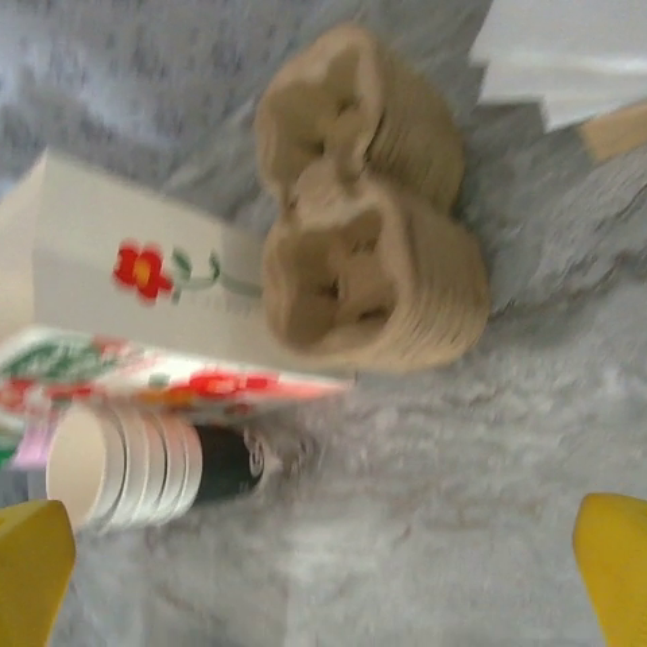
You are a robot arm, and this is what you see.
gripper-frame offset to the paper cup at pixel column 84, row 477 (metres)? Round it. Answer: 0.17 metres to the left, 0.20 metres down, 0.23 metres forward.
